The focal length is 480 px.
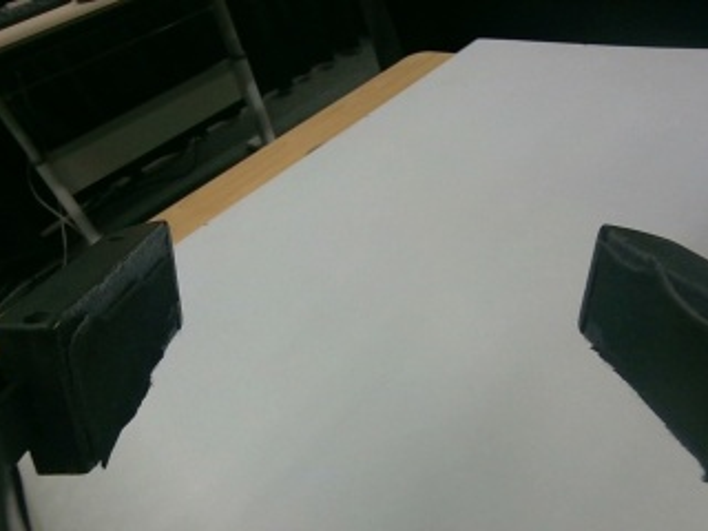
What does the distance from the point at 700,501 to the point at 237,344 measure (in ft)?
0.763

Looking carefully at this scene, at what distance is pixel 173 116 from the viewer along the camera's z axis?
5.511 feet

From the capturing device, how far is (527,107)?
43.0cm

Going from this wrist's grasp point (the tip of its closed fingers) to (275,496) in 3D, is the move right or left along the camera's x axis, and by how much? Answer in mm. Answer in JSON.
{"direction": "left", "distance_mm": 38}

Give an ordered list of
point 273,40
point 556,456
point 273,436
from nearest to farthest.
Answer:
point 556,456 < point 273,436 < point 273,40

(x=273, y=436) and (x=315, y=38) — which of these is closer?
(x=273, y=436)

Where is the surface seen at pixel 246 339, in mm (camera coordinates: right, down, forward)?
(-66, 45, 293)

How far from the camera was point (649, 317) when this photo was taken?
0.080 m

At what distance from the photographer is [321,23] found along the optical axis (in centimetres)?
232.3

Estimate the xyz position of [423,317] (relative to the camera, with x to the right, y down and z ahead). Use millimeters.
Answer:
(40, 30, 276)

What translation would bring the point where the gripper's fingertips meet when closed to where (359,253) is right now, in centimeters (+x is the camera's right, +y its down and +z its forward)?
(0.1, -0.4, 22.3)

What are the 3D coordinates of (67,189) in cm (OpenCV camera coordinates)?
(-91.0, -24.3, 149.9)

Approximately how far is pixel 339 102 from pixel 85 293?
54.7 cm

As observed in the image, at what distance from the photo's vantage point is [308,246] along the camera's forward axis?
34.9 centimetres

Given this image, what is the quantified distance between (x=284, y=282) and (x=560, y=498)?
0.204 m

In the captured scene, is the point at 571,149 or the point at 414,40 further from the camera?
the point at 414,40

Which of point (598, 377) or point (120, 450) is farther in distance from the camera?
point (120, 450)

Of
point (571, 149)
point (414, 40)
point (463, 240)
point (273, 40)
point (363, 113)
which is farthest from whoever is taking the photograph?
point (273, 40)

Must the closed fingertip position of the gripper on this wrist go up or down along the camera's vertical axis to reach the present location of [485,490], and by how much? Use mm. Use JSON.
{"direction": "down", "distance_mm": 98}

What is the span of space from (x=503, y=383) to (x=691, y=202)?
178 millimetres

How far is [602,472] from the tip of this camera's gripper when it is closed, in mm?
158

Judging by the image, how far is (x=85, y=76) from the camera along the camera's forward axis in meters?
1.556

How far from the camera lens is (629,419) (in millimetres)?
208

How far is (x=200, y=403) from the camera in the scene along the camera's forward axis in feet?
0.866

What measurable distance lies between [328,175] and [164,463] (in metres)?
0.261

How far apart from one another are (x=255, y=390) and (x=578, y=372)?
165 mm

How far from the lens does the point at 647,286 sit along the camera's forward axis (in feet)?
0.263
